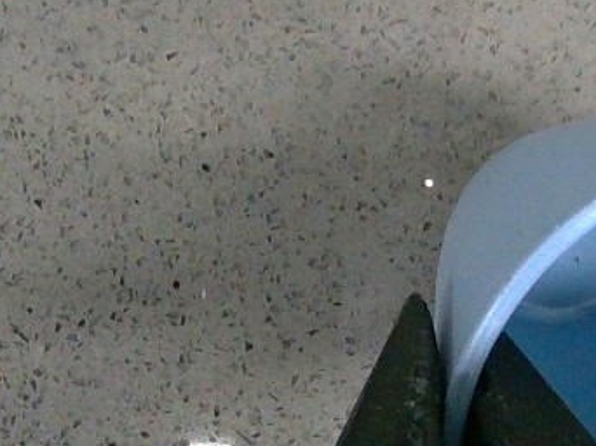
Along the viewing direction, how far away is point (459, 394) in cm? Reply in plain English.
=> Point (459, 394) lies at roughly 7.8 centimetres from the camera.
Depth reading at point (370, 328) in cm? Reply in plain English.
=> The z-distance from the camera to point (370, 328) is 20.0 centimetres.
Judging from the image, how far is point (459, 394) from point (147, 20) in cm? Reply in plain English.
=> The Euclidean distance from point (459, 394) to point (147, 20) measures 16.4 centimetres.
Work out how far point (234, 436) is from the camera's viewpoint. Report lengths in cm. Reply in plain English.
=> Point (234, 436) has a depth from the camera of 19.7 centimetres.
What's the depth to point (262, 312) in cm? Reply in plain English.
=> Relative to the camera, point (262, 312) sits at a depth of 20.0 centimetres.
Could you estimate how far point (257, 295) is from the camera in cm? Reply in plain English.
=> The image puts point (257, 295) at a depth of 20.1 centimetres.
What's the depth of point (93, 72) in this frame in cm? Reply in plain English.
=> Looking through the camera, point (93, 72) is about 20.6 centimetres away.
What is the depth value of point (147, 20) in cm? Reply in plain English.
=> The z-distance from the camera to point (147, 20) is 20.8 centimetres.
